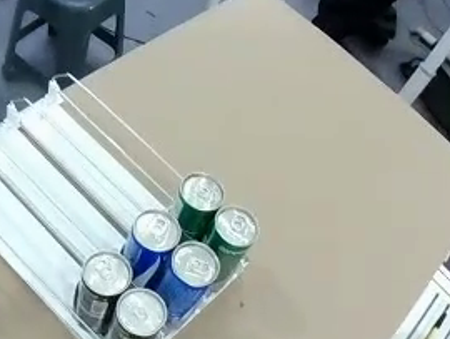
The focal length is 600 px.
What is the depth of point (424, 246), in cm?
88.8
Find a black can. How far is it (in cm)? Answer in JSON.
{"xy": [105, 271], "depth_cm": 61.4}
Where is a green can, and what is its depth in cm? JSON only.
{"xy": [235, 229], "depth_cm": 64.9}
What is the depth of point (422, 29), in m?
2.70
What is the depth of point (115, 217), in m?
0.78
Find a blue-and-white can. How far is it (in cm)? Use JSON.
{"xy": [154, 237], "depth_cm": 62.3}
